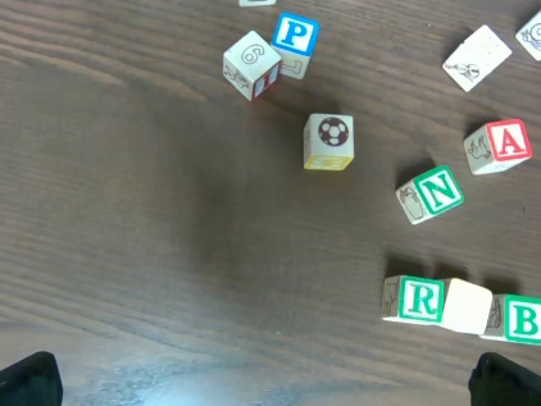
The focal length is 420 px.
Which way should the block at column 482, row 51 be pushed to move it toward the nearest side edge of the photo, right or left? right
To grab the block at column 482, row 51 from the side while staying clear of the blue-lettered cube at column 298, row 30, approach from its right or left side, camera's view? right
